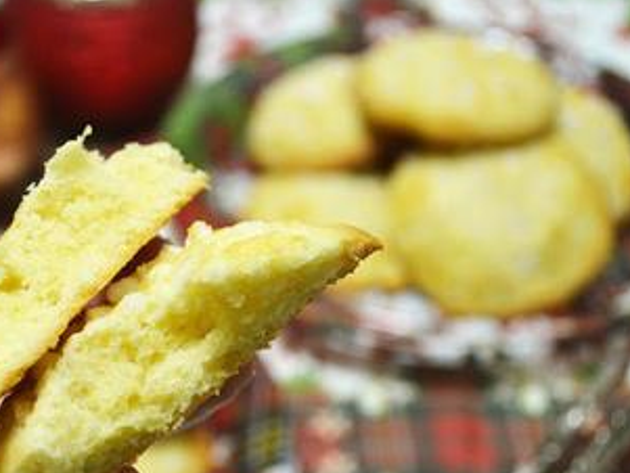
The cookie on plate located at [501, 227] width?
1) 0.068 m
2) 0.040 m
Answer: 1)
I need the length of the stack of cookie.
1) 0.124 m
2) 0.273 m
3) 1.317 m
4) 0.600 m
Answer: 1)
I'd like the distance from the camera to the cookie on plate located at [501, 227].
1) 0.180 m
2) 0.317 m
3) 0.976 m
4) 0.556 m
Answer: 4)
